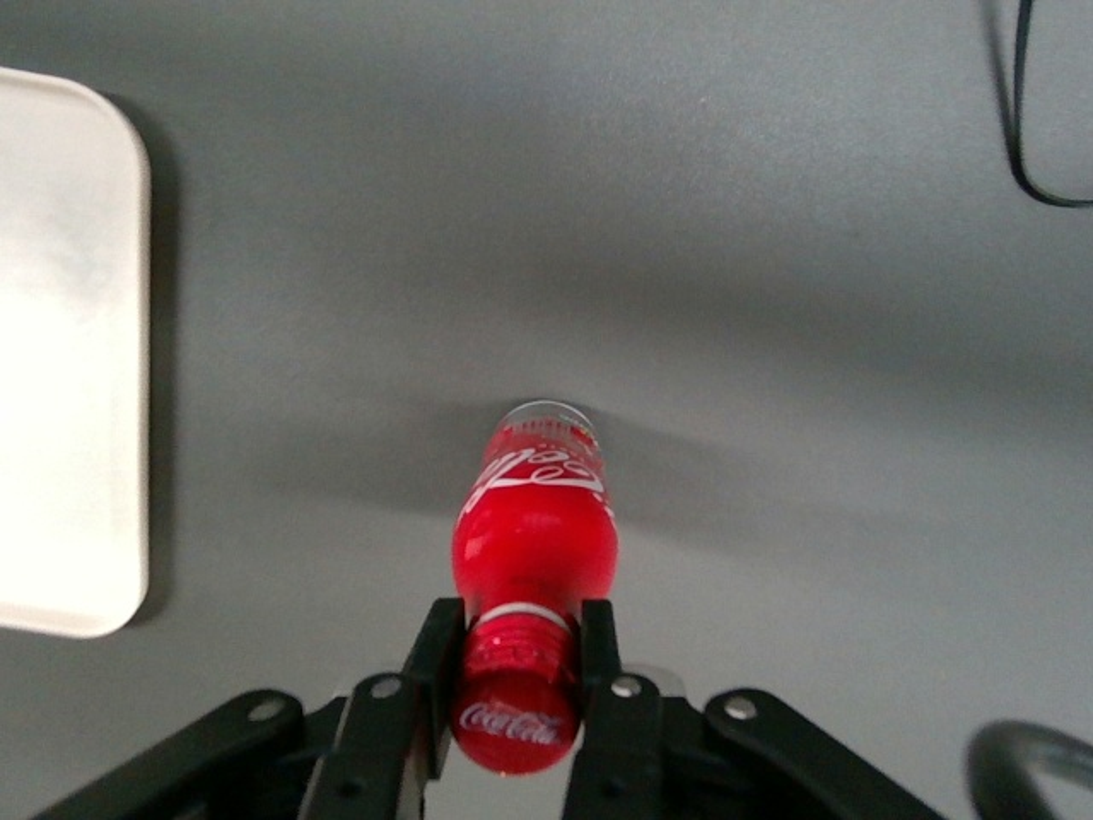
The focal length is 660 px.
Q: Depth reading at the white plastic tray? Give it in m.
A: 0.284 metres
